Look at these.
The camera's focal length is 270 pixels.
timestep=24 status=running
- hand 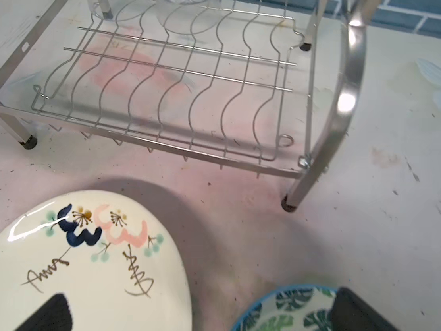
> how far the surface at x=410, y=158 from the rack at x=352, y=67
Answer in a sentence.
The rack at x=352, y=67 lies at a distance from the surface at x=410, y=158 of about 0.205 metres.
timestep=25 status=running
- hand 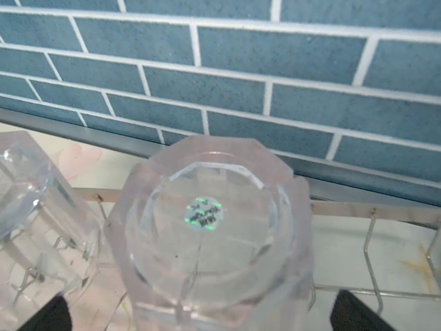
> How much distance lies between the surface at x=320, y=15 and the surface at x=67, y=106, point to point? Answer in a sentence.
The straight-line distance between the surface at x=320, y=15 and the surface at x=67, y=106 is 0.319 metres.
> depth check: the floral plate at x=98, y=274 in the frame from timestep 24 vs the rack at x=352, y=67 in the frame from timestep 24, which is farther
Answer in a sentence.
Of the floral plate at x=98, y=274 in the frame from timestep 24 and the rack at x=352, y=67 in the frame from timestep 24, the one with the larger depth is the floral plate.
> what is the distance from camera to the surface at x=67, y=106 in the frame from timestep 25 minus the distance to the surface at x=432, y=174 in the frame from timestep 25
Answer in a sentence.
Compared with the surface at x=432, y=174 in the frame from timestep 25, the surface at x=67, y=106 in the frame from timestep 25 is farther from the lens by 0.098 metres.
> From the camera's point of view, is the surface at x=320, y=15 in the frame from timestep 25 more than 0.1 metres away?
yes
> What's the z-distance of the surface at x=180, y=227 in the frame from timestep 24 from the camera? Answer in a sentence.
The surface at x=180, y=227 in the frame from timestep 24 appears at a camera distance of 0.275 metres.
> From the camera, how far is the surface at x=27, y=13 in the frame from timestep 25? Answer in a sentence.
The surface at x=27, y=13 in the frame from timestep 25 is at a depth of 0.245 metres.
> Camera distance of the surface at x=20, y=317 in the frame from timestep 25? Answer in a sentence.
The depth of the surface at x=20, y=317 in the frame from timestep 25 is 0.105 metres.
